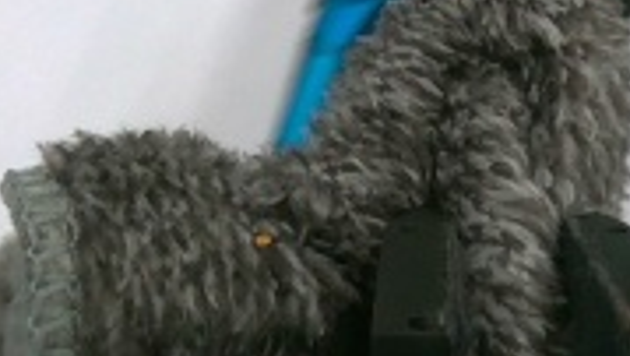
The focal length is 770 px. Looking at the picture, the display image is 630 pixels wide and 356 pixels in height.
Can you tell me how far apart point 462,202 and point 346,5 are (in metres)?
0.08

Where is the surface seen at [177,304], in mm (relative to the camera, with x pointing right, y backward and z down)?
(-17, -99, 16)

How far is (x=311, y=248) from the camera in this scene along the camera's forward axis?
0.11m

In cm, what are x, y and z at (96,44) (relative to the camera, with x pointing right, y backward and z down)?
(-5.1, -19.5, -3.2)

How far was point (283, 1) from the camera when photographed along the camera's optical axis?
198mm

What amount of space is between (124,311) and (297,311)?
2.1 centimetres

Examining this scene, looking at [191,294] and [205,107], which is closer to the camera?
[191,294]

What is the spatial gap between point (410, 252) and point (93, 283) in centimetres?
4.1

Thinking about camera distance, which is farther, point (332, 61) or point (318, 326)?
point (332, 61)

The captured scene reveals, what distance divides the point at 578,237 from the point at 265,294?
0.04 meters

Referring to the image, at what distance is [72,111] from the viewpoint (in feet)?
0.61

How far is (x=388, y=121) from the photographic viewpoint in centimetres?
11.5

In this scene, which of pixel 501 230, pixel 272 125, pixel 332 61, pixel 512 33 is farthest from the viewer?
pixel 272 125

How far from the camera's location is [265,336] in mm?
98

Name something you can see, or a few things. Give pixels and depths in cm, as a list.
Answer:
- cloth [483, 149]: 10.4 cm

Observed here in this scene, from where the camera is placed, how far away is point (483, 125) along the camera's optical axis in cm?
10.6

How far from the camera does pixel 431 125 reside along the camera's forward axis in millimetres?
113

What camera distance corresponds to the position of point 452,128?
0.11 m
